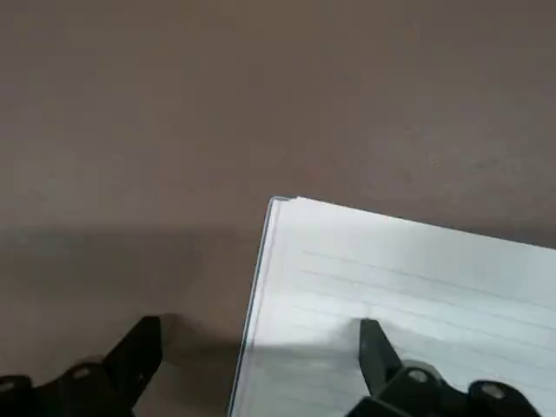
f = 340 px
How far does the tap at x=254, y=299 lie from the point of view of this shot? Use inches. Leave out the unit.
not visible
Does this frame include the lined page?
yes
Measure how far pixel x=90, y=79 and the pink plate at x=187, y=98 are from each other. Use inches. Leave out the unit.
no pink plate in this image
